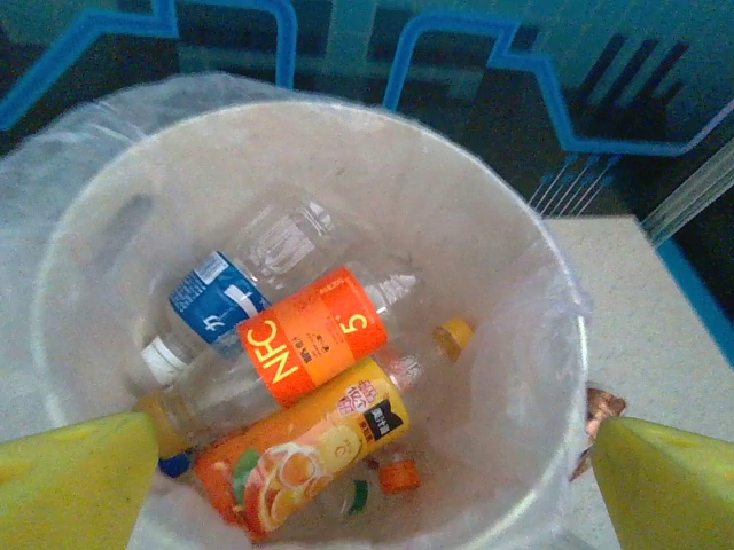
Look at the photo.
**Identify whichever of the orange juice bottle at x=301, y=449 and the spot at pixel x=696, y=351 lies farther from the camera. Tell me briefly.**
That's the spot at pixel x=696, y=351.

**Distance of the bin at x=505, y=229 from the lens? Tell me briefly.**
It's roughly 28.0 centimeters from the lens.

**how far away is the orange NFC bottle at x=315, y=339 from the camera in this shot
Tell me briefly.**
The depth is 25.6 centimeters.

**Depth to the spot at pixel x=653, y=402, please. Tell me briefly.**
About 56.8 centimeters from the camera.

**If I drew a straight line from the blue-labelled bottle at x=212, y=307 to the orange NFC bottle at x=315, y=339, how long would it be? Tell me briefly.**
7.5 centimeters or so.

**Of the two, the spot at pixel x=475, y=457 and the spot at pixel x=62, y=424, which one is farther back? Tell me briefly.**
the spot at pixel x=475, y=457

**What's the camera depth reading for the blue-labelled bottle at x=212, y=307? Tell me briefly.**
I'd estimate 28.2 centimeters.

**From the viewpoint of this shot, is the spot at pixel x=535, y=367 under 13 centimeters away?**
No

